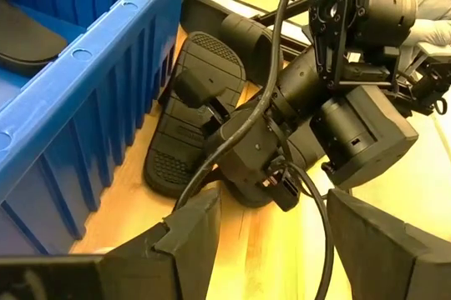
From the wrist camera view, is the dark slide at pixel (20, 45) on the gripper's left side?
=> yep
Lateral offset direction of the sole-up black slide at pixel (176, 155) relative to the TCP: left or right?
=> Going by the photo, left.
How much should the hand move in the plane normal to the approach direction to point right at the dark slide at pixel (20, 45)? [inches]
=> Aligning the claw with the dark slide at pixel (20, 45) in the end effector's frame takes 12.3 in left and 2.7 in up.
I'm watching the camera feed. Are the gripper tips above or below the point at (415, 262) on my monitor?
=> In the image, the gripper tips are above the point at (415, 262).
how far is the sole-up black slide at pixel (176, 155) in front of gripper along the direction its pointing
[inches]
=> 8.0 in.
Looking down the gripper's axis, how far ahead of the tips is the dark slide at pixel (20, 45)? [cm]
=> The dark slide at pixel (20, 45) is 28.0 cm ahead.
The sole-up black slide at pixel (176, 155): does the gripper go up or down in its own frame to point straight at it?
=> For pointing at the sole-up black slide at pixel (176, 155), the required vertical shift in the end effector's frame is down.
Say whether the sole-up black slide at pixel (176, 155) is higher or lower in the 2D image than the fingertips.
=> In the 2D image, the sole-up black slide at pixel (176, 155) appears higher than the fingertips.
